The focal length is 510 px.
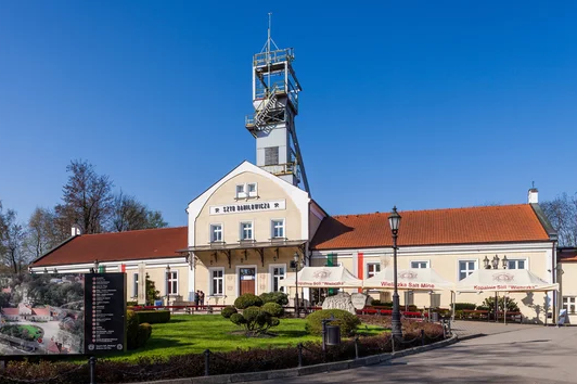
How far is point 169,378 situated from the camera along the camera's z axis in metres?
10.7

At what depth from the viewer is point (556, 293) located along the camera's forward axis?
29333 millimetres

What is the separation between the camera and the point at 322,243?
115 ft

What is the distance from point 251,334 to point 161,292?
2232 cm

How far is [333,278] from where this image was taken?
1101 inches

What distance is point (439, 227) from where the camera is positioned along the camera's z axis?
33.8m

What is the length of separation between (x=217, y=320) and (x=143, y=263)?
685 inches

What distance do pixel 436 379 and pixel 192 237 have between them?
28.0 m

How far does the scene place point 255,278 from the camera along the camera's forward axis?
35.3 metres

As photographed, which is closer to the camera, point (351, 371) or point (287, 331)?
point (351, 371)

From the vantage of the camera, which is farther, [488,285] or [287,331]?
[488,285]

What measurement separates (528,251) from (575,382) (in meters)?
21.0

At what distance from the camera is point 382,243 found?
33.2 m

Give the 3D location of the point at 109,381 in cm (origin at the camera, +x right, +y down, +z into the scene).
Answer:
(-373, 393, 1046)

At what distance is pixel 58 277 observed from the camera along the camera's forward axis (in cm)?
1204

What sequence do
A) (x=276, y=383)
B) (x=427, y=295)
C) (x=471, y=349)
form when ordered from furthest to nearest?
(x=427, y=295)
(x=471, y=349)
(x=276, y=383)

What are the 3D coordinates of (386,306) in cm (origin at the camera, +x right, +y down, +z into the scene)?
(581, 677, 3003)

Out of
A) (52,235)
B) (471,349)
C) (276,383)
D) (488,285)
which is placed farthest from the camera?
(52,235)

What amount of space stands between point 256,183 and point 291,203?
2.94 metres

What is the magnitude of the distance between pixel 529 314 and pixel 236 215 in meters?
19.7

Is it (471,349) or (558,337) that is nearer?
(471,349)

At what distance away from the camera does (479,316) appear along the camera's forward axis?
1133 inches

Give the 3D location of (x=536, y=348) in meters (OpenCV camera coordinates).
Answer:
(7.90, 5.00, 16.22)
